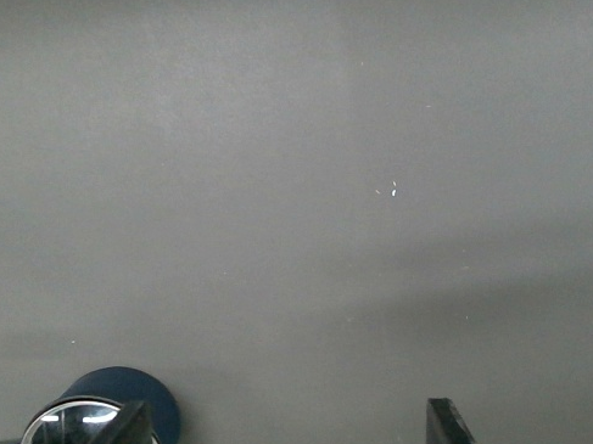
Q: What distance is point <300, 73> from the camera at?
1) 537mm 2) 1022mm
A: 1
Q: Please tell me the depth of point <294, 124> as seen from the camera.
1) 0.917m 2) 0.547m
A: 2
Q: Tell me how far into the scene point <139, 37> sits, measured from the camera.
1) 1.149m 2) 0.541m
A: 2
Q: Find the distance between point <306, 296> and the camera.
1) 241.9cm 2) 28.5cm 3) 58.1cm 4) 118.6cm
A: 3
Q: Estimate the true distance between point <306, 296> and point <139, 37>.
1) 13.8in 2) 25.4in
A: 1
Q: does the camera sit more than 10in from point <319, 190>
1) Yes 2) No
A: 1
